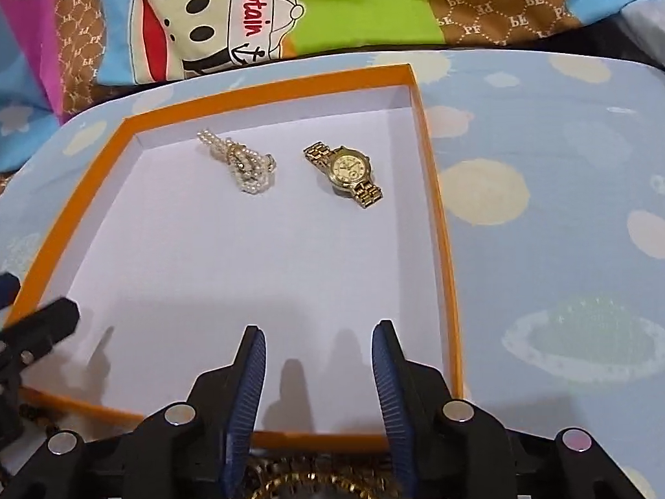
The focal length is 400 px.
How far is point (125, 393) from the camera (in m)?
0.155
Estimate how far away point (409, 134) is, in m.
0.222
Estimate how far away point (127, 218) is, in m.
0.234
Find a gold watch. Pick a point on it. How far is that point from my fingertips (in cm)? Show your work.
Where the fingertips would meet: pixel (325, 350), depth: about 12.9 cm
Gold watch: pixel (349, 170), depth: about 20.0 cm
Forward = object depth - fingertip depth = 20.0 - 12.9 = 7.1 cm
Right of the fingertips: about 1.3 cm
Down from the fingertips: about -7.1 cm
Total distance = sqrt(forward^2 + right^2 + down^2) = sqrt(7.1^2 + 1.3^2 + (-7.1)^2) = 10.1 cm
